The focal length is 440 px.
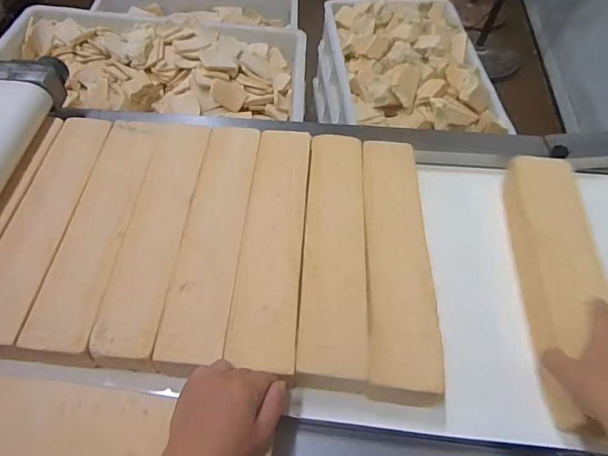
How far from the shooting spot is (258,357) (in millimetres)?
447

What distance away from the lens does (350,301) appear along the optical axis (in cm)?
50.1

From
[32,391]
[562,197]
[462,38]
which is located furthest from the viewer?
[462,38]

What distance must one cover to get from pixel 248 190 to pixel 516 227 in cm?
36.0

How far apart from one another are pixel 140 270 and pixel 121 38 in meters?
0.667

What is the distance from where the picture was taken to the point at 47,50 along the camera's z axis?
3.066 ft

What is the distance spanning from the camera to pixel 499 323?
56.2 centimetres

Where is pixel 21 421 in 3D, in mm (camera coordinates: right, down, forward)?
(-266, 182, 389)

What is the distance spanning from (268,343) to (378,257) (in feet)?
0.560

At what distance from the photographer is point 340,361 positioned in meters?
0.456

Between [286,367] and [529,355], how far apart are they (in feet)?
0.952

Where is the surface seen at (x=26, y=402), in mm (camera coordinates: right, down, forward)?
(-264, 167, 394)

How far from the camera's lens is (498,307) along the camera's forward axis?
0.573 meters

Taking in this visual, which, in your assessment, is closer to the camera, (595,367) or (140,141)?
(595,367)

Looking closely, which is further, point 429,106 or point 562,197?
point 429,106

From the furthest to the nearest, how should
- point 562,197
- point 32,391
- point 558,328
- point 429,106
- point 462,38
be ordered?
point 462,38
point 429,106
point 562,197
point 558,328
point 32,391

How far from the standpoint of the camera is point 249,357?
0.445 metres

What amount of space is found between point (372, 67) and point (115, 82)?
2.171ft

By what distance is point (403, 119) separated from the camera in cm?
111.8

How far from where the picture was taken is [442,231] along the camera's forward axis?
661mm

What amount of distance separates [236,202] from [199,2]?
113.1cm

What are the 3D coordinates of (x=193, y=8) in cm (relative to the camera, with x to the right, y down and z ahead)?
(-36.6, -72.7, 142.1)

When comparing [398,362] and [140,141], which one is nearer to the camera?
[398,362]
